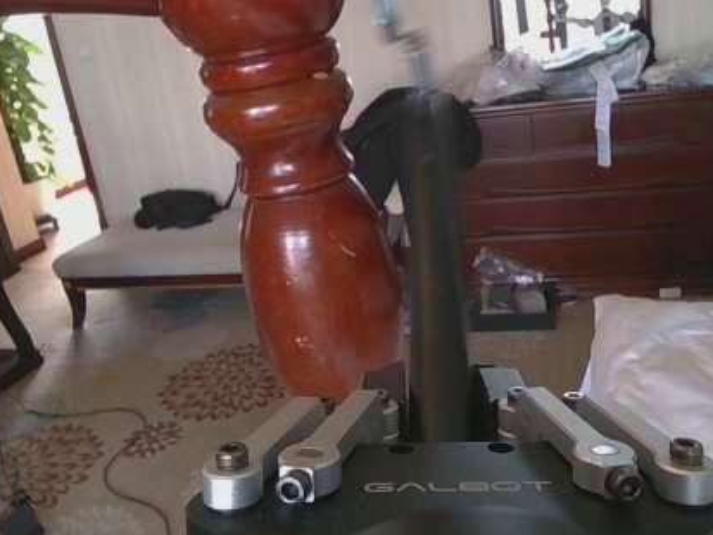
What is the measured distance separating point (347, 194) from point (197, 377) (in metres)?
2.650

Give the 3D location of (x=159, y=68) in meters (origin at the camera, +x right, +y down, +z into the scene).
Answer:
(-1.059, -1.081, 3.687)

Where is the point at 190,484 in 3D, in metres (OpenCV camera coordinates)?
(-0.513, 0.675, 2.198)

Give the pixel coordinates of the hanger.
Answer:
(441, 271)

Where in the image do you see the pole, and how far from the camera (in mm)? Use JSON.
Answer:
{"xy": [287, 183], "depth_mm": 326}

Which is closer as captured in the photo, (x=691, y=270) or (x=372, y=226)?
(x=372, y=226)

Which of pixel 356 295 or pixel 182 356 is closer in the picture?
pixel 356 295

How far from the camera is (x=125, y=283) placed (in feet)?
11.039

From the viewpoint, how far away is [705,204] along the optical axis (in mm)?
2719

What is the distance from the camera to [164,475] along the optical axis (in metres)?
2.279

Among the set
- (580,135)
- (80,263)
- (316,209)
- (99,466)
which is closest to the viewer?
(316,209)

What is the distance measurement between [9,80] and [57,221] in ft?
3.723

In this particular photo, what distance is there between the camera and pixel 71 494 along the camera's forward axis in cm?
226.4

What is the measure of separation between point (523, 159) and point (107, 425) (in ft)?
6.423

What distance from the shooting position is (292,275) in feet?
1.104

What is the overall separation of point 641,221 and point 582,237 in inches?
9.94

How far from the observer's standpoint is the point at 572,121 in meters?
2.732

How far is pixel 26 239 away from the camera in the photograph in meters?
4.929

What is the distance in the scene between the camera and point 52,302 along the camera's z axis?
12.955ft
